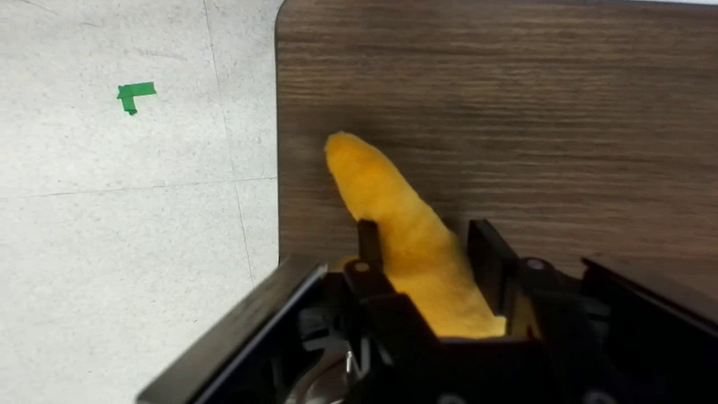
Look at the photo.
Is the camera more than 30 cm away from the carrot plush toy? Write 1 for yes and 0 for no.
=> 0
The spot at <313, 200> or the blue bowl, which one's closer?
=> I don't see a blue bowl.
